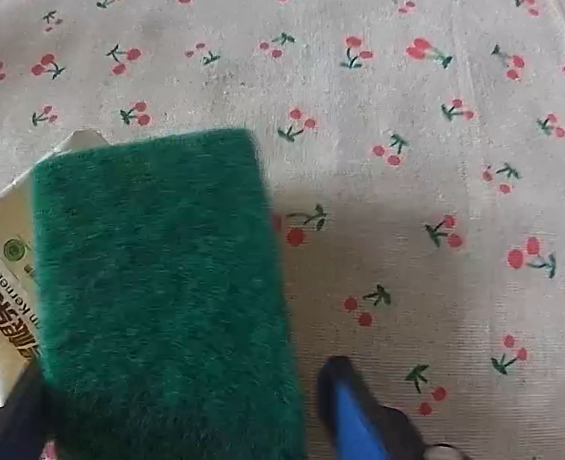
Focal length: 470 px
**Question:** Checking: how far is pixel (224,2) from my camera right now?
a) 38.7 centimeters
b) 82.0 centimeters
c) 18.3 centimeters
d) 8.6 centimeters
**Answer:** c

**Question:** Checking: how far is pixel (4,37) from my camera right now?
a) 18.4 centimeters
b) 13.0 centimeters
**Answer:** a

**Question:** Checking: how far is pixel (185,447) from my camera right now?
a) 4.6 centimeters
b) 9.1 centimeters
**Answer:** b

**Question:** Checking: how far is pixel (364,413) from my camera right now?
a) 8.9 centimeters
b) 5.4 centimeters
c) 3.2 centimeters
d) 1.9 centimeters
**Answer:** a

**Question:** Checking: how far is pixel (196,389) from my camera right now?
a) 9.6 centimeters
b) 5.5 centimeters
**Answer:** a

**Question:** Checking: how far is pixel (52,365) from my camera right now?
a) 9.2 centimeters
b) 5.0 centimeters
**Answer:** a

**Question:** quick q: pixel (281,40) under 30 centimeters from the cam?
a) No
b) Yes
**Answer:** b

